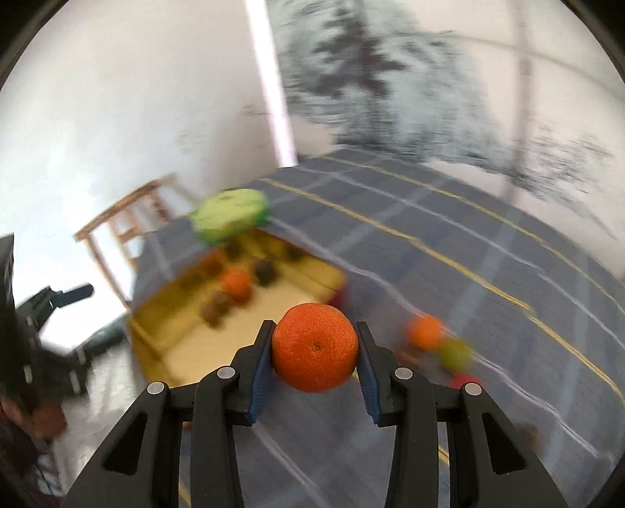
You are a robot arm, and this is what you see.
additional distance the tray located at column 164, row 352 beyond the point at column 436, row 354 = 3.4 centimeters
range delta the point at column 189, row 215 minus the point at column 483, row 433 = 47.2 centimeters
depth reading for the point at column 480, row 296 = 26.0 centimeters
